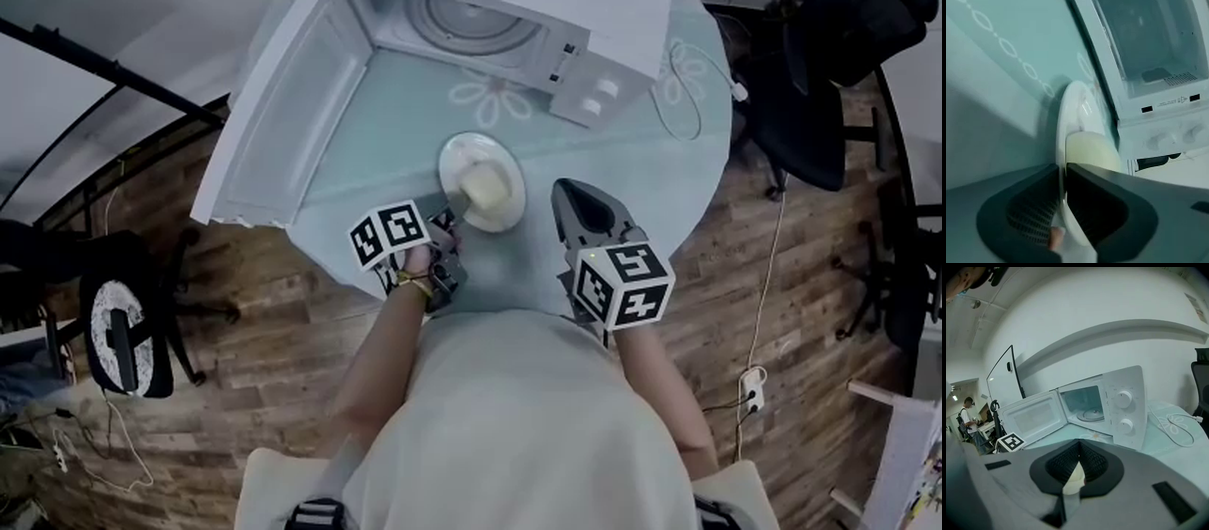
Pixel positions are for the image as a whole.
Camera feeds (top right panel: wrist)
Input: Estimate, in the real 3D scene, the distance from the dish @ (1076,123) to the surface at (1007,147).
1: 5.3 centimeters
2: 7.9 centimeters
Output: 2: 7.9 centimeters
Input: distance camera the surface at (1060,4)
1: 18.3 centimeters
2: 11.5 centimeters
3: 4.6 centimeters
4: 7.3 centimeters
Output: 1: 18.3 centimeters
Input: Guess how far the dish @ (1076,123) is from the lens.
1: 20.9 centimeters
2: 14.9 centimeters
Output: 2: 14.9 centimeters
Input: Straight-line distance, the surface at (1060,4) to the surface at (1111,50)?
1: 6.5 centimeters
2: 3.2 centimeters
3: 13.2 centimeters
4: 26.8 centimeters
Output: 3: 13.2 centimeters
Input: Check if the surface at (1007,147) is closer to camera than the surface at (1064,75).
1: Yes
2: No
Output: 1: Yes
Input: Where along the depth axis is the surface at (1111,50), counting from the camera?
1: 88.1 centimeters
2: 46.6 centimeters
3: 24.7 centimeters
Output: 3: 24.7 centimeters
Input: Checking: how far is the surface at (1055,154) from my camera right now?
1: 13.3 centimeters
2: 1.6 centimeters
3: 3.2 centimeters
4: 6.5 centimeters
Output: 1: 13.3 centimeters
